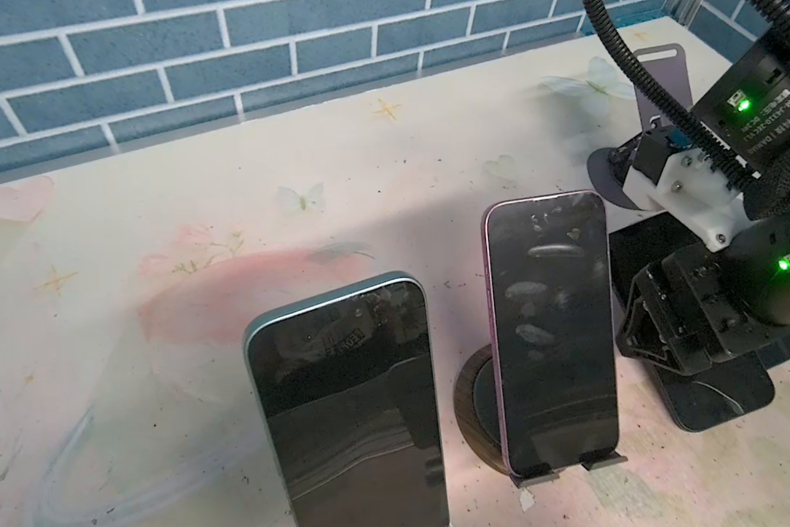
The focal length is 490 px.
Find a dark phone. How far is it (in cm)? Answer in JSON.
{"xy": [544, 235], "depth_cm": 25.9}
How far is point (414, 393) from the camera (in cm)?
20.7
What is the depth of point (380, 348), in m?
0.191
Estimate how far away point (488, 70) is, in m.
0.559
